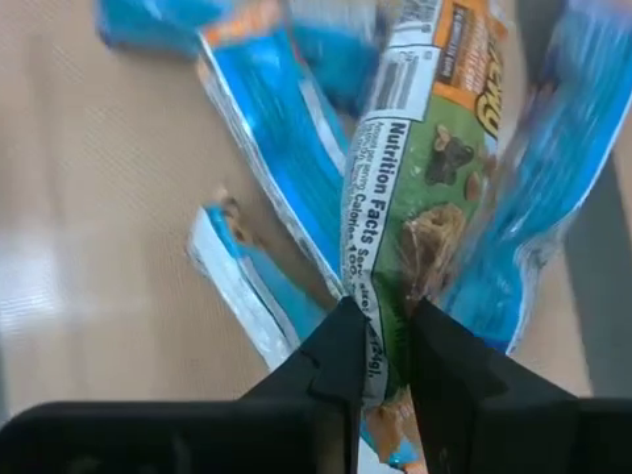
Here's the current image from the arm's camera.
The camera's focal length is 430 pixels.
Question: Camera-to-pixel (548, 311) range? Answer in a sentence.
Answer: The distance between the camera and pixel (548, 311) comes out to 6.3 in.

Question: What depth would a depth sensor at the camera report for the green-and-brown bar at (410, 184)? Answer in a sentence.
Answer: In this image, the depth of the green-and-brown bar at (410, 184) is roughly 3.9 in.

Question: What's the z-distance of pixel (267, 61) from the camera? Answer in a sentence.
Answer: Pixel (267, 61) appears at a camera distance of 6.1 in.

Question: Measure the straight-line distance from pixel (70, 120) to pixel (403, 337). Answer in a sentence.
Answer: The distance of pixel (70, 120) from pixel (403, 337) is about 7.4 in.

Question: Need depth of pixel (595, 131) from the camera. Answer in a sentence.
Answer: In this image, the depth of pixel (595, 131) is roughly 5.3 in.

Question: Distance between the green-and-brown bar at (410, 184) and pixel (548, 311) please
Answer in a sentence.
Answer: The segment joining the green-and-brown bar at (410, 184) and pixel (548, 311) has a length of 4.0 in.

